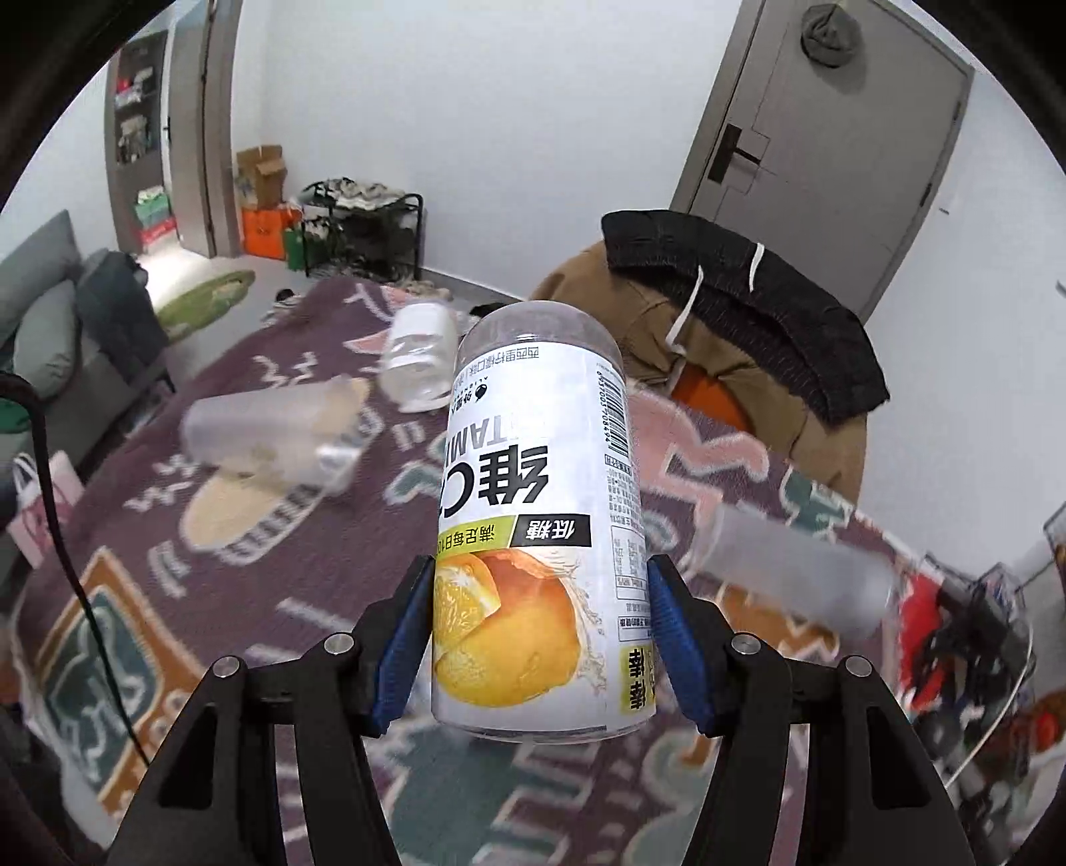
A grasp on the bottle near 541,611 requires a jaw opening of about 0.053 m.
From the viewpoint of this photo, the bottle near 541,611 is 0.084 m away.
